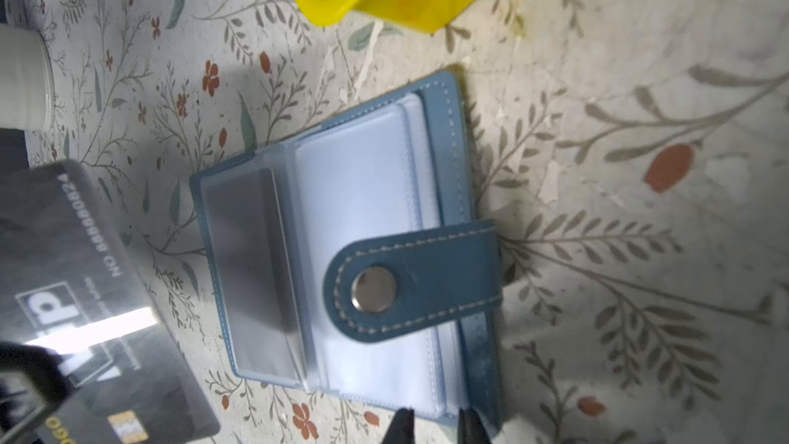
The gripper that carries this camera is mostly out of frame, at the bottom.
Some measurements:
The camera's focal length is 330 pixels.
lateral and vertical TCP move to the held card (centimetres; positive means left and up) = (9.6, 3.6)
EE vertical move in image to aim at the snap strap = up
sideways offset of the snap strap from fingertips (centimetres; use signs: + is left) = 0.6
